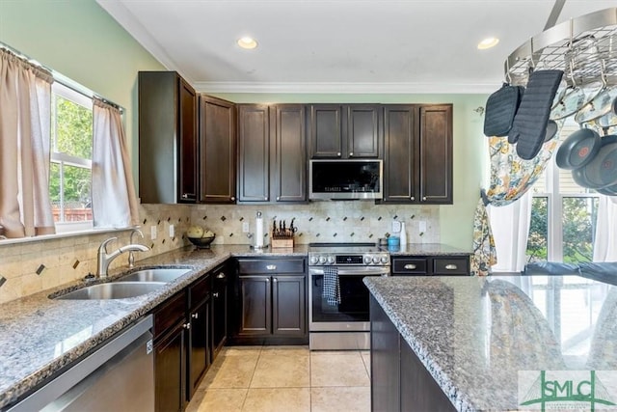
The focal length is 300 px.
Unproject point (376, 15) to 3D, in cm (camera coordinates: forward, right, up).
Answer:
(228, 51, 142)

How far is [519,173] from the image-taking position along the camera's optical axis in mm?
3281

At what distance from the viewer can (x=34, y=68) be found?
149 centimetres

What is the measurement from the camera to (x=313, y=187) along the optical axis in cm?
326

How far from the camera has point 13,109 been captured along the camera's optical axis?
1.35m

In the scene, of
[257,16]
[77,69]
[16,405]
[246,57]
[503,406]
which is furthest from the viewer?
[246,57]

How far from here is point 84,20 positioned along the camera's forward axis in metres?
1.92

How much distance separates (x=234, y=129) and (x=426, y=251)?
2.37m

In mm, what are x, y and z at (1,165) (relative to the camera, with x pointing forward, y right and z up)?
(1289, -1299, 171)

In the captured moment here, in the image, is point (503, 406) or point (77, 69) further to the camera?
point (77, 69)

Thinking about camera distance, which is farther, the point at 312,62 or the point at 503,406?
the point at 312,62

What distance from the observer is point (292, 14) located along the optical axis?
7.43ft

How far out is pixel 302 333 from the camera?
3.04m

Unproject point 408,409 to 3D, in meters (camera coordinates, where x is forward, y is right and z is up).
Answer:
(1.16, 0.38, -0.78)

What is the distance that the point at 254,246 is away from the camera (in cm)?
350

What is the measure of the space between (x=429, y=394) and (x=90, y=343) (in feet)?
3.76

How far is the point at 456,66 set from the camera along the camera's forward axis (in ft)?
10.2

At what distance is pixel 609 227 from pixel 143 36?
5.29 m

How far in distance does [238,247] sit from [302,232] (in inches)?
29.8

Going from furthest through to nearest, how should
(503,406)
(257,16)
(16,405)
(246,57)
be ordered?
(246,57), (257,16), (16,405), (503,406)

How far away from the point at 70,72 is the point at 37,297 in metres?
1.28

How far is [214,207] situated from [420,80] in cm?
282

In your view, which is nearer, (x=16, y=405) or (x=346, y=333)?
(x=16, y=405)
